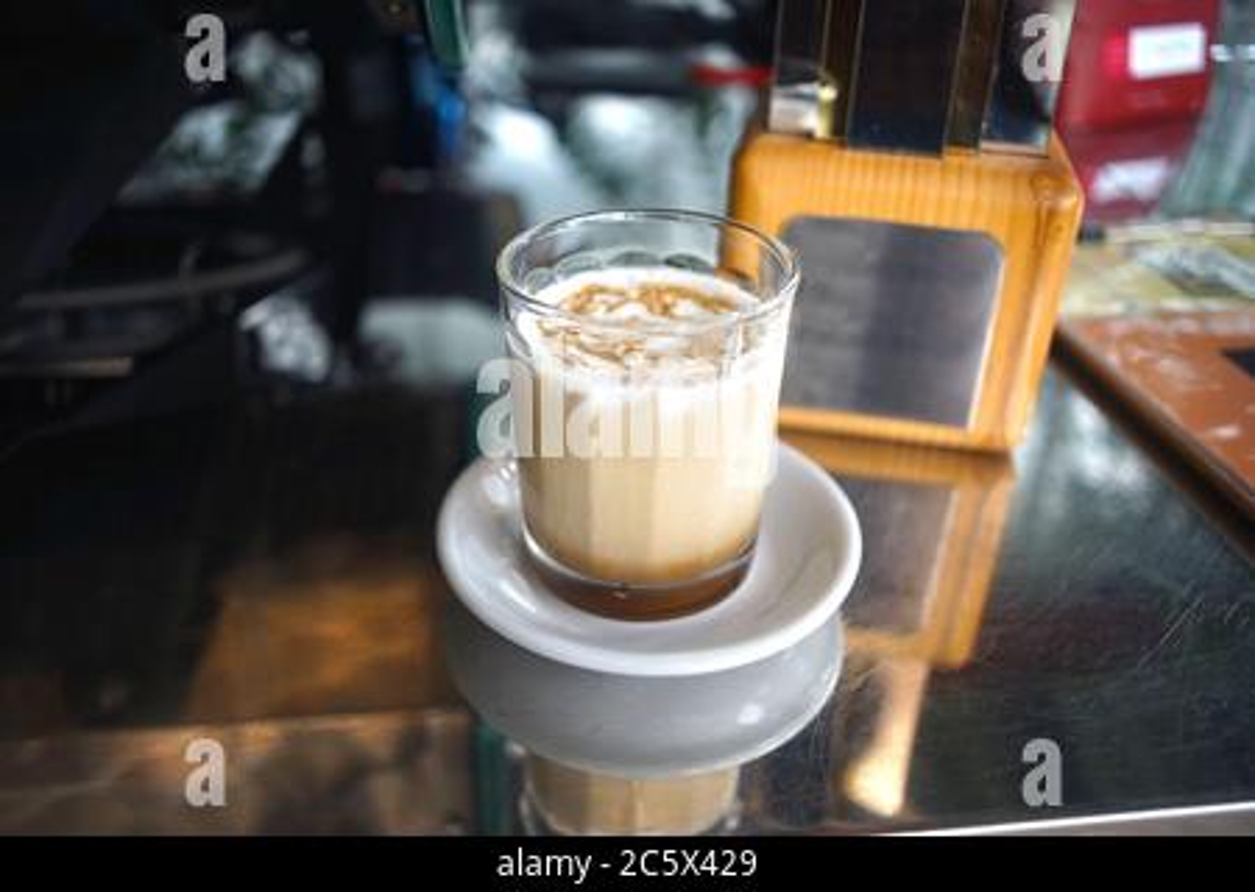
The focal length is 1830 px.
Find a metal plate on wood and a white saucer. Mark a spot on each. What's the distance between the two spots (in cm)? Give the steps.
Metal plate on wood: pixel (891, 319), depth: about 57.6 cm
White saucer: pixel (662, 645), depth: about 48.6 cm
Offset in the image plane: about 11.9 cm
Depth offset = 57.6 - 48.6 = 9.0 cm
Distance = sqrt(offset in the image plane^2 + depth offset^2) = sqrt(11.9^2 + 9.0^2) = 14.9 cm
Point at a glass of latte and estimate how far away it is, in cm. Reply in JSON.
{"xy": [645, 402], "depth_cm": 47.7}
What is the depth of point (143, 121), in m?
0.608
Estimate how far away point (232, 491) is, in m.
0.581
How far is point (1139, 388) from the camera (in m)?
0.611
